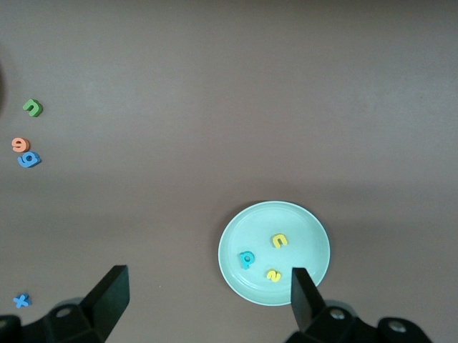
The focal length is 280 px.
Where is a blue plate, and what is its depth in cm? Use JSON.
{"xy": [248, 255], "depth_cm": 50.5}
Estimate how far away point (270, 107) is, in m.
0.476
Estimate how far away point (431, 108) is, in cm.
47.1
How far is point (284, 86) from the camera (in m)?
0.470
